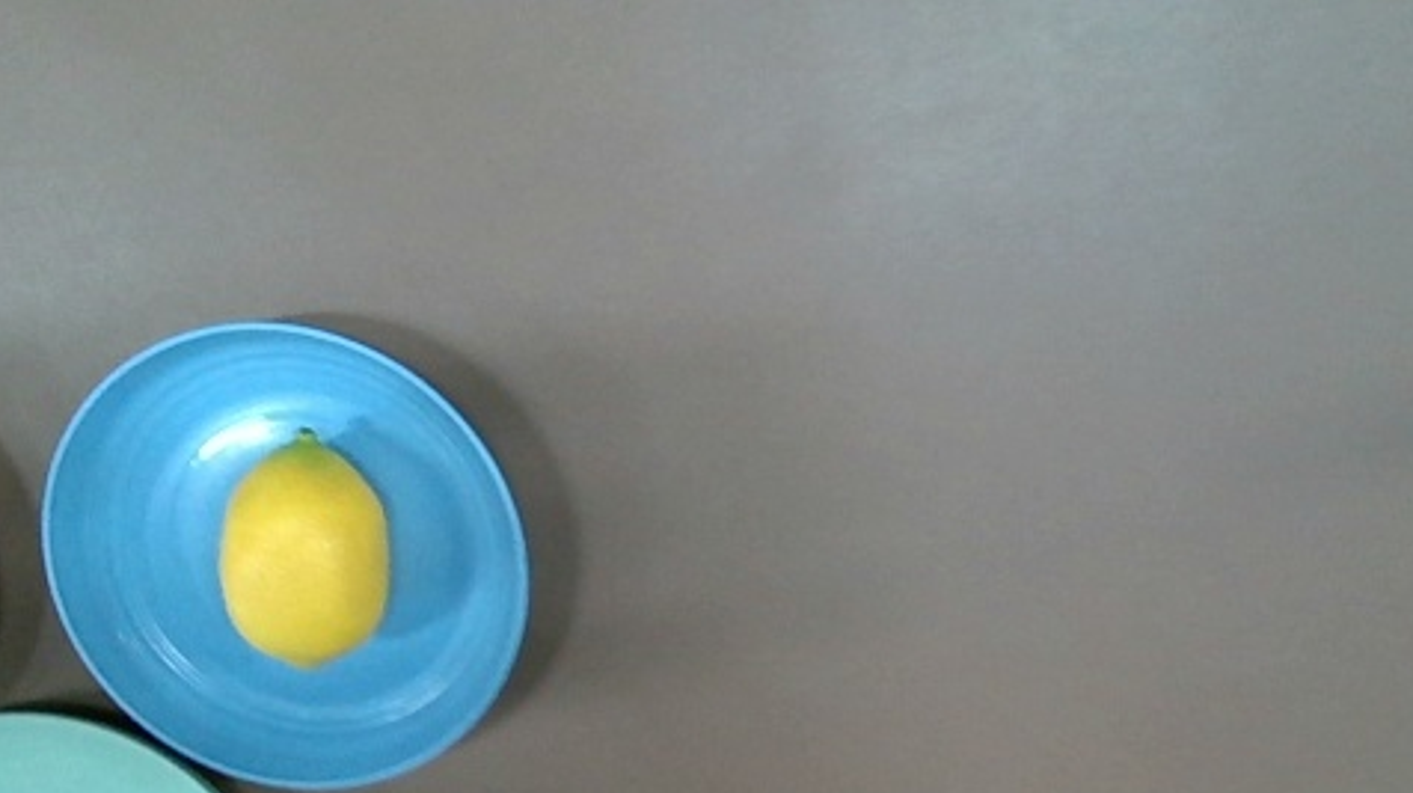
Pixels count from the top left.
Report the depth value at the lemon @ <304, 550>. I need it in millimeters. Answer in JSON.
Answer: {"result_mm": 426}
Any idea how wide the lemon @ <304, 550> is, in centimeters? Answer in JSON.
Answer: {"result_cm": 6.0}
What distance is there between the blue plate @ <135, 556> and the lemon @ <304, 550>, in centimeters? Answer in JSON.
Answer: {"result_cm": 10.4}
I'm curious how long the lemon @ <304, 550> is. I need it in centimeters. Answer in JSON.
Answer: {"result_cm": 9.1}
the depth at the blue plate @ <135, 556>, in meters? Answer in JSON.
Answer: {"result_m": 0.476}
